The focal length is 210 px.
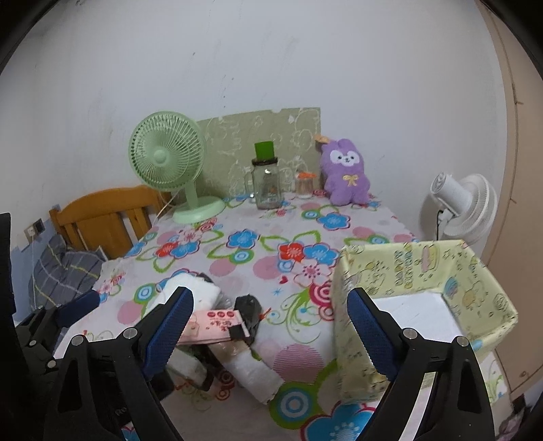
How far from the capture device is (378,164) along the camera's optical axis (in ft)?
2.129

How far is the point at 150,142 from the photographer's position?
41.8 centimetres

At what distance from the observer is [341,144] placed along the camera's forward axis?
596 mm

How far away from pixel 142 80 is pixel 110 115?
20.4 centimetres

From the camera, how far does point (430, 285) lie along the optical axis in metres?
0.234

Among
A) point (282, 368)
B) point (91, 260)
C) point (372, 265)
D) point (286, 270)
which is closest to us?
point (282, 368)

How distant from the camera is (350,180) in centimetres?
54.6

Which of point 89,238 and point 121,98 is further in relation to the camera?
point 89,238

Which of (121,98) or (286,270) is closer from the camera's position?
(286,270)

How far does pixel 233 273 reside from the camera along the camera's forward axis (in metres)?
0.370

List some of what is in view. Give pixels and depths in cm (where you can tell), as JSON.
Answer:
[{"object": "white roll", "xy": [254, 369], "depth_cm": 18.0}, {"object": "pink pack", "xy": [214, 324], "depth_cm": 19.7}, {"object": "white floor fan", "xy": [464, 203]}, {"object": "yellow box", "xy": [425, 271], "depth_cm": 22.4}]

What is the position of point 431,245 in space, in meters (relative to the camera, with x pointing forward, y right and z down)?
(0.211, 0.208, 0.017)

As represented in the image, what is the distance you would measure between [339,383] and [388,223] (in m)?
0.415

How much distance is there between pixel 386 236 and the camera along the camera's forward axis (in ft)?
1.355

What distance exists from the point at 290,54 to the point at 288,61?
32mm

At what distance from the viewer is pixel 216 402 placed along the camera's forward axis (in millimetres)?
170

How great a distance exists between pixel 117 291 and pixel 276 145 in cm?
61.2

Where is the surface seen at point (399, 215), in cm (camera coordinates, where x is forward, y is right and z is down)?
(74.1, 53.3, -6.9)
